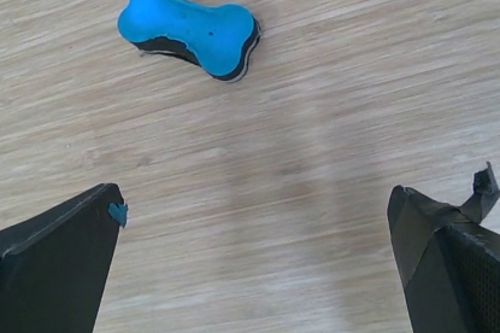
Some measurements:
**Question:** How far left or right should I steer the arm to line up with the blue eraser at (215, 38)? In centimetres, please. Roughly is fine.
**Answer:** Left by 2 cm.

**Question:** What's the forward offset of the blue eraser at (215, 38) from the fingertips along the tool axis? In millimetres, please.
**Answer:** Around 110 mm.

